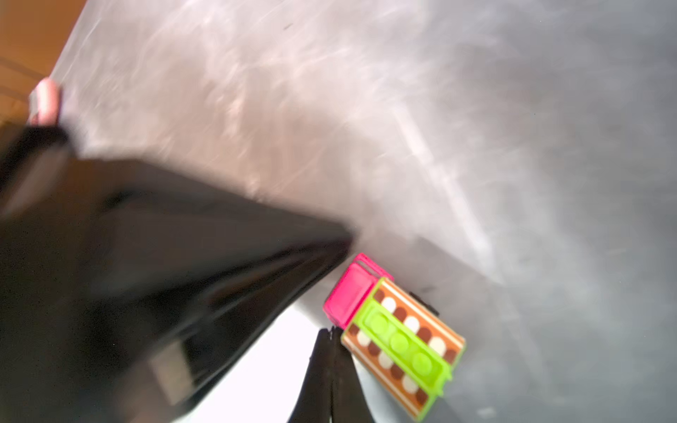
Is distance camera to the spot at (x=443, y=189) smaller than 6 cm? no
